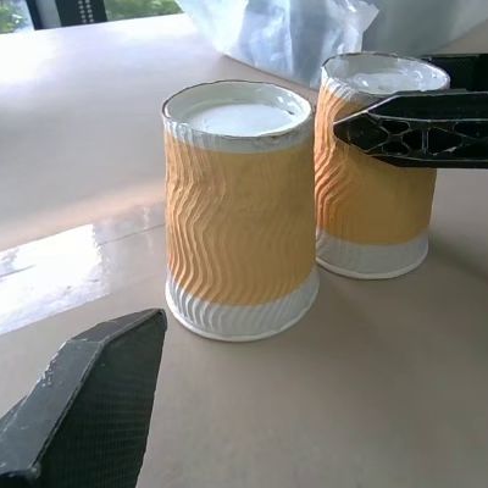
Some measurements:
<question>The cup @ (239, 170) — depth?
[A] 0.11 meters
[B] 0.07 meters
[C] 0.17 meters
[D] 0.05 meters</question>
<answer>C</answer>
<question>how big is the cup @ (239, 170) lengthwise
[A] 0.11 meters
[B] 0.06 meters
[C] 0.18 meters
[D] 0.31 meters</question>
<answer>A</answer>
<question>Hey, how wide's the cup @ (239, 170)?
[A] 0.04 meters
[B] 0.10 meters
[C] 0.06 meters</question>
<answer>C</answer>
